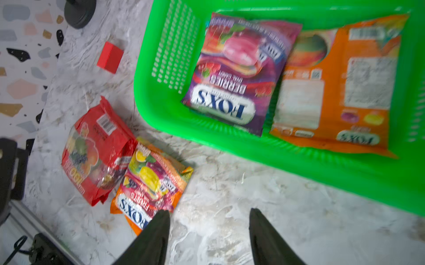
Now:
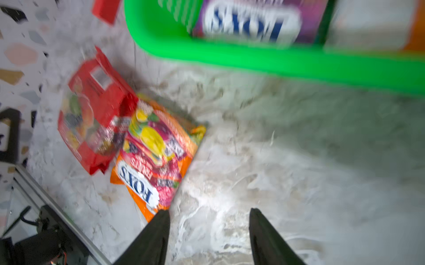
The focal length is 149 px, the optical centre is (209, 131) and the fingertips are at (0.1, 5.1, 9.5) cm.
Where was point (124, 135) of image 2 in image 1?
[124, 172]
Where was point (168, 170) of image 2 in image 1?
[163, 203]
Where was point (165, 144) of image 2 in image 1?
[160, 182]
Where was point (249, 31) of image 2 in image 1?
[223, 108]
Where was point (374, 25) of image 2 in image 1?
[301, 111]
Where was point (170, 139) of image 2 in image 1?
[164, 177]
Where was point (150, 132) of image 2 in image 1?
[148, 171]
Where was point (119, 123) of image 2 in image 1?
[120, 162]
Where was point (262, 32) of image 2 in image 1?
[231, 110]
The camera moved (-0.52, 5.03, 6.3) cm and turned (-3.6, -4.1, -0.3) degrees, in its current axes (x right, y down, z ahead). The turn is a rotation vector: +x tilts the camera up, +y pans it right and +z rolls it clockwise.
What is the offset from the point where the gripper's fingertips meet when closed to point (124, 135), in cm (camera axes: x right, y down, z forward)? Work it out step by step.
Same point in image 1: (124, 172)
Lens distortion: small, but non-square pixels can throw off triangulation
Depth ~ 26.3 cm
Right of the camera = (x - centre x) * depth / focal length = (124 - 209) * 26.3 / 149 = -15.0 cm
Down from the camera = (y - centre y) * depth / focal length = (135 - 131) * 26.3 / 149 = 0.7 cm
Offset = (right, down, depth) - fingertips = (-15.0, 0.7, 26.3) - (0.1, 5.1, 9.5) = (-15.1, -4.4, 16.8) cm
Between the fingers? no
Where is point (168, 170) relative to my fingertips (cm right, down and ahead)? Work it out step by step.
Same point in image 1: (163, 203)
Lens distortion: small, but non-square pixels can throw off triangulation
Depth ~ 21.7 cm
Right of the camera ~ -5.9 cm
Down from the camera ~ 5.2 cm
Offset = (right, down, depth) - fingertips = (-5.9, 5.2, 21.7) - (0.1, 5.1, 9.5) = (-6.0, 0.1, 12.2) cm
Between the fingers? no
